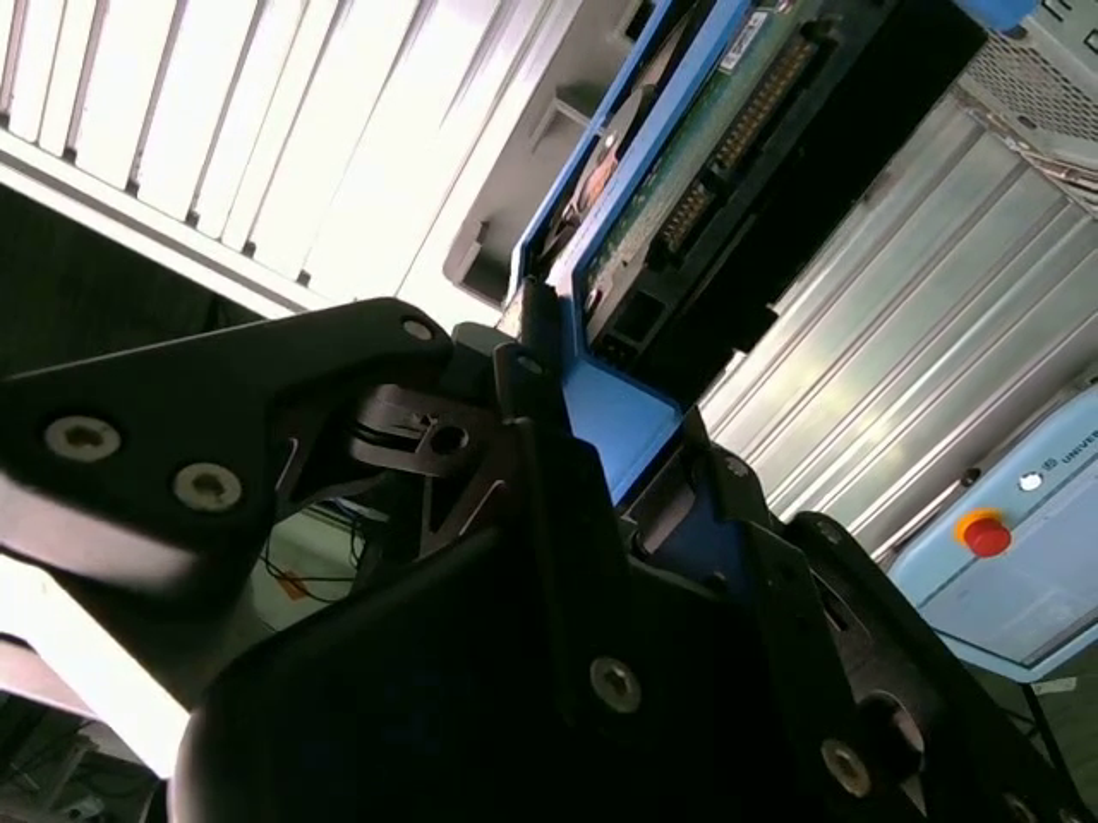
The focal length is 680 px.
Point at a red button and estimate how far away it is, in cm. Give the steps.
Position in the image: (983, 535)
Opposite edges: (971, 512), (993, 556)
Span in the image = √((993 − 971)² + (556 − 512)²) = 49 px
Physical span ≈ 3.5 cm
Distance from the camera = focal length × physical span ÷ span in the image = 680 × 3.5 ÷ 49 = 48.6 cm
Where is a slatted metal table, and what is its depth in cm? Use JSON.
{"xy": [259, 120], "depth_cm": 41.4}
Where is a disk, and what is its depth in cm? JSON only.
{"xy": [729, 131], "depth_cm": 11.4}
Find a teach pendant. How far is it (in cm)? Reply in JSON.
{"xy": [1047, 590], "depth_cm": 56.1}
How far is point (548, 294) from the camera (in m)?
0.158
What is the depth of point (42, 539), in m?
0.064
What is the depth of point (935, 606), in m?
0.561
